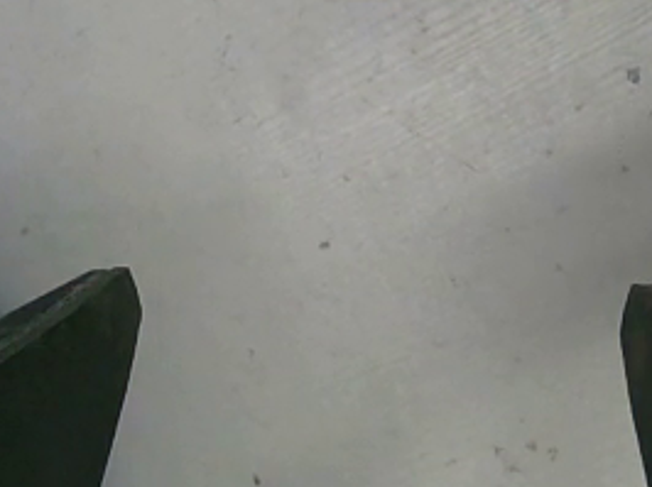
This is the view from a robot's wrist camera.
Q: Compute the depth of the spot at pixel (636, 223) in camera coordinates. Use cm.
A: 31.0 cm
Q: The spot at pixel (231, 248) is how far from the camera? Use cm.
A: 36.1 cm
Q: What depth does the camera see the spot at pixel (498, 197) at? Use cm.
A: 32.3 cm
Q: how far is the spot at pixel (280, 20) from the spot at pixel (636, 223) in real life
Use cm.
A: 14.1 cm
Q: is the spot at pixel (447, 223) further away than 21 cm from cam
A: yes
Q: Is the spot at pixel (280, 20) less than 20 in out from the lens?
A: yes
